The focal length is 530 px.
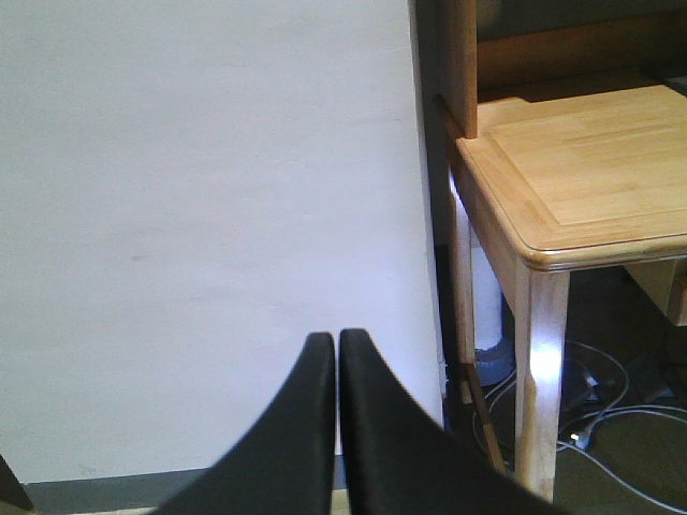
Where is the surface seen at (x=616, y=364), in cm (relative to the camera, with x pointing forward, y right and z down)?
(133.7, 70.2, 32.3)

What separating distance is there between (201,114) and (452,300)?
2.320 feet

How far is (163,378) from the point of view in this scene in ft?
3.200

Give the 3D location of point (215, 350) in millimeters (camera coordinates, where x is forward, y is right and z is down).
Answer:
(942, -206, 205)

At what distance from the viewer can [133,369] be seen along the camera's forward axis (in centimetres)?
96.3

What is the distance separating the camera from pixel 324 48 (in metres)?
0.686

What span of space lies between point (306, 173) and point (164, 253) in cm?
26.4

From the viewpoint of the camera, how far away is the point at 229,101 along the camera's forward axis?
720 mm

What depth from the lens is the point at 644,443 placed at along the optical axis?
3.794ft

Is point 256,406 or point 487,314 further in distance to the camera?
point 487,314

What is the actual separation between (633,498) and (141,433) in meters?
0.971

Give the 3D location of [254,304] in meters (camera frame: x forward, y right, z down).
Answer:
(0.892, -0.129, 0.118)

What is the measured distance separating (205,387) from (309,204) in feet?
1.402

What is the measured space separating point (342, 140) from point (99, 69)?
1.085ft

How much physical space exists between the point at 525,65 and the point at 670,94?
22.9 centimetres

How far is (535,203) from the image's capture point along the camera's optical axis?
56.7cm

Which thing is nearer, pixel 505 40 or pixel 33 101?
pixel 33 101

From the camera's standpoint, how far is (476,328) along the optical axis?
1223 millimetres

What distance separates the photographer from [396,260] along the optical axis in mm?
849

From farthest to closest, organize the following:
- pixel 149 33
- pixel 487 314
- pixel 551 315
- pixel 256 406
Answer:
pixel 487 314, pixel 256 406, pixel 149 33, pixel 551 315

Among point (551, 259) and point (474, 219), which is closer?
point (551, 259)

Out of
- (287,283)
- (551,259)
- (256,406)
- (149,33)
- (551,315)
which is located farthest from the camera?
(256,406)

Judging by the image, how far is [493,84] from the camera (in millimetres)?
932
